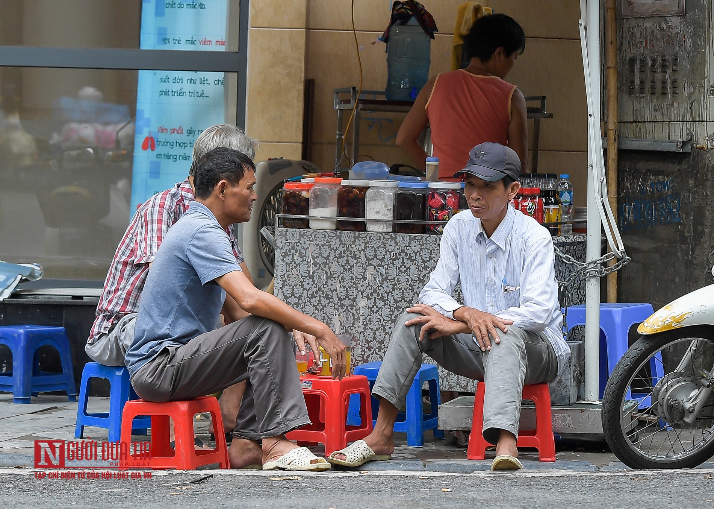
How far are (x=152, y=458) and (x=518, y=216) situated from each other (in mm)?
2033

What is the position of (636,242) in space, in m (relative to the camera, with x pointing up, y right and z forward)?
(0.07, 1.74, 11.39)

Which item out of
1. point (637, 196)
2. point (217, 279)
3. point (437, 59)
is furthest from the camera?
point (437, 59)

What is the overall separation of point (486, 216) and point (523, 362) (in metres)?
0.86

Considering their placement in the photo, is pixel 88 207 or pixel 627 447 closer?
pixel 627 447

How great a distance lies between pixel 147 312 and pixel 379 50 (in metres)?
6.52

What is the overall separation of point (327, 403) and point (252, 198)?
985 millimetres

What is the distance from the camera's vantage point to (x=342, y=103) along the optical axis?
1291 cm

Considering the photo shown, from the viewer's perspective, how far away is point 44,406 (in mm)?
10703

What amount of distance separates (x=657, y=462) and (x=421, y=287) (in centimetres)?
204

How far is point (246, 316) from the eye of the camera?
7.43 meters

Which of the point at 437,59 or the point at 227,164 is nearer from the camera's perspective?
the point at 227,164

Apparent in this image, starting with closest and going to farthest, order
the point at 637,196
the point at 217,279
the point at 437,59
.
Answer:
the point at 217,279
the point at 637,196
the point at 437,59

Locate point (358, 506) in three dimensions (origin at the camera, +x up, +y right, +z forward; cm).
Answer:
(-85, 1, 620)

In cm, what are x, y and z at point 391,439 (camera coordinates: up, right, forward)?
(-81, 15, 802)

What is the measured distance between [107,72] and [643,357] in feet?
20.4

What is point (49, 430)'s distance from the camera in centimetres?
932

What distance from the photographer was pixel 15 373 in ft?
35.2

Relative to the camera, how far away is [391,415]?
26.0 feet

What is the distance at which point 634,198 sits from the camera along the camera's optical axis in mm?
11406

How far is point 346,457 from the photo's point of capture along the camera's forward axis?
7445 mm

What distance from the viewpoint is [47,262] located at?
12828 mm

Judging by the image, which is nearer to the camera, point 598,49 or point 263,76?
point 598,49
